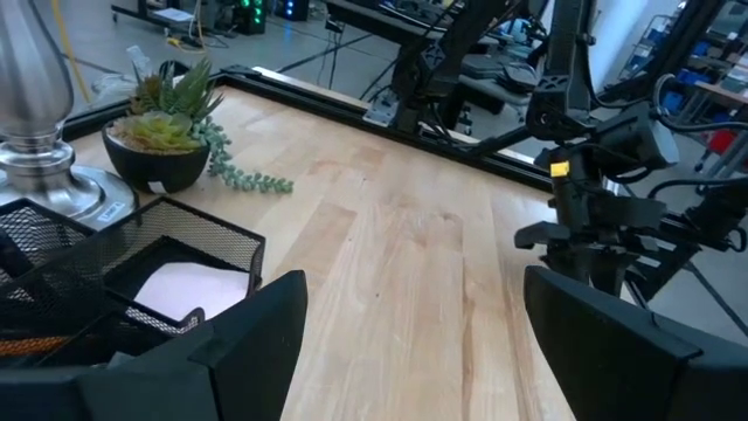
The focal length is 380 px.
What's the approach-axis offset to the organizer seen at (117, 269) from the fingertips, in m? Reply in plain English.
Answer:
The organizer seen at (117, 269) is 0.175 m ahead.
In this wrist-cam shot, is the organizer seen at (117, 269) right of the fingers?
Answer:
no
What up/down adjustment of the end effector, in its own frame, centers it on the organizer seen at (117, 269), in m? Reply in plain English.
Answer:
It's 0.091 m down.
